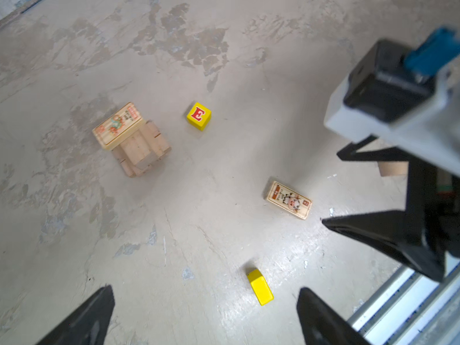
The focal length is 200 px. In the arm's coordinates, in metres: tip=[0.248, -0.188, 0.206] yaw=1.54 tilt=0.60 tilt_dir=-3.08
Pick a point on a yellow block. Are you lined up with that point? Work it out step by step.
Yellow block: pixel (260, 286)
Going straight down, the gripper lands at: (211, 223)
Gap right in the image: about 0.063 m
Gap up in the image: about -0.068 m
Image right, in the arm's axes = (cos(yaw), sin(yaw)) = (cos(1.54), sin(1.54)) = (0.031, 1.000)
Image up, in the arm's axes = (-sin(yaw), cos(yaw)) = (-1.000, 0.031)
Move = gap right * image right + gap up * image up = 0.063 * (0.031, 1.000) + (-0.068) * (-1.000, 0.031) = (0.070, 0.061) m
Target = tip + move = (0.248, -0.188) + (0.070, 0.061) = (0.318, -0.127) m
Distance to move = sqrt(0.070^2 + 0.061^2) = 0.093 m
Lined up (within 0.02 m)? 0.093 >= 0.02, so no
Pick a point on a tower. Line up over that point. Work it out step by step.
Tower: pixel (142, 151)
Going straight down, the gripper lands at: (211, 223)
Gap right in the image: about -0.086 m
Gap up in the image: about 0.092 m
Image right, in the arm's axes = (cos(yaw), sin(yaw)) = (cos(1.54), sin(1.54)) = (0.031, 1.000)
Image up, in the arm's axes = (-sin(yaw), cos(yaw)) = (-1.000, 0.031)
Move = gap right * image right + gap up * image up = -0.086 * (0.031, 1.000) + 0.092 * (-1.000, 0.031) = (-0.095, -0.083) m
Target = tip + move = (0.248, -0.188) + (-0.095, -0.083) = (0.153, -0.271) m
Distance to move = sqrt((-0.095)^2 + (-0.083)^2) = 0.126 m
Lined up before moving (within 0.02 m)? 0.126 >= 0.02, so no
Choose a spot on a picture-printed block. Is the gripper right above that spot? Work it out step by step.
Picture-printed block: pixel (118, 125)
Going straight down, the gripper lands at: (211, 223)
Gap right in the image: about -0.114 m
Gap up in the image: about 0.120 m
Image right, in the arm's axes = (cos(yaw), sin(yaw)) = (cos(1.54), sin(1.54)) = (0.031, 1.000)
Image up, in the arm's axes = (-sin(yaw), cos(yaw)) = (-1.000, 0.031)
Move = gap right * image right + gap up * image up = -0.114 * (0.031, 1.000) + 0.120 * (-1.000, 0.031) = (-0.124, -0.110) m
Target = tip + move = (0.248, -0.188) + (-0.124, -0.110) = (0.124, -0.298) m
Distance to move = sqrt((-0.124)^2 + (-0.110)^2) = 0.166 m
Lined up (within 0.02 m)? 0.166 >= 0.02, so no
